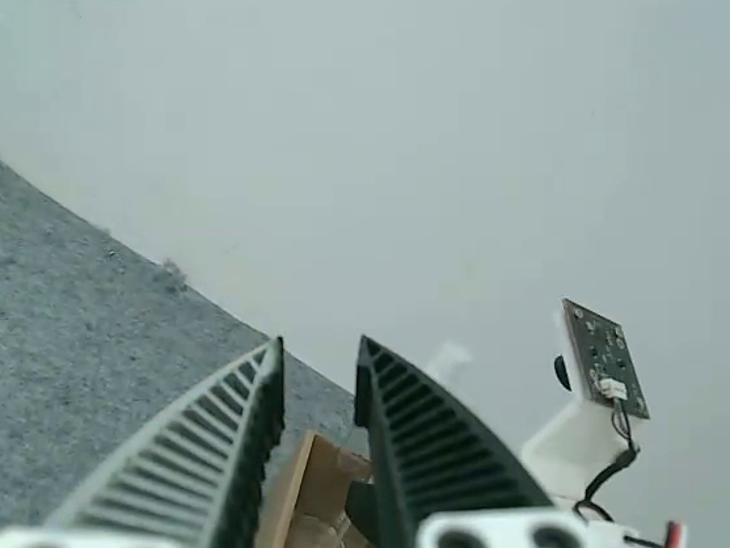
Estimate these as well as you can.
camera proximity pixel (x=447, y=29) vs pixel (x=384, y=282) - Pixel (x=447, y=29)
farther from lens, pixel (x=531, y=58) or pixel (x=185, y=197) - Pixel (x=185, y=197)
Euclidean pixel (x=185, y=197)–pixel (x=384, y=282) - 169 mm
distance from pixel (x=193, y=7) to pixel (x=697, y=359) - 443 mm
